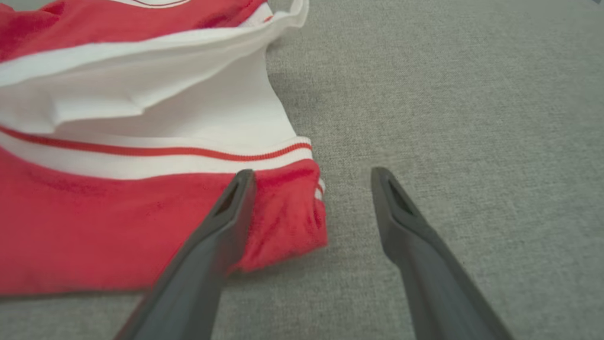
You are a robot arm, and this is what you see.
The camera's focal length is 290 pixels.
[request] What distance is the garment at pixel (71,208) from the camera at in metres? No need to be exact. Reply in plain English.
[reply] 0.12 m or so.
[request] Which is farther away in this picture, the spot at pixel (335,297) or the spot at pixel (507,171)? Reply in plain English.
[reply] The spot at pixel (507,171) is deeper.
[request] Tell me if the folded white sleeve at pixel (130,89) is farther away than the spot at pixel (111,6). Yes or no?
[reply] no
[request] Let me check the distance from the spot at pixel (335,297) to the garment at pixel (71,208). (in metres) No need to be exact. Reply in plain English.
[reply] It's about 0.11 m.
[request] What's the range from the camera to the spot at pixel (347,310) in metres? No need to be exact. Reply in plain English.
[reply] 0.10 m.
